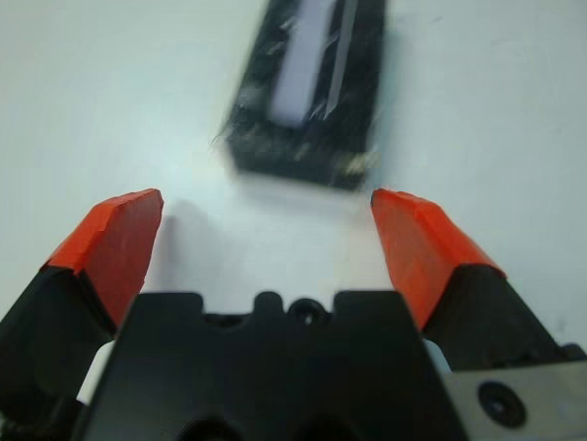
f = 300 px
Relative to the camera, pixel (530, 91) sits at a depth of 15.2 centimeters.
Pixel (501, 129) sits 14.3 centimeters from the camera.
The vector from pixel (530, 91) to pixel (140, 188) has a length of 19.3 centimeters.
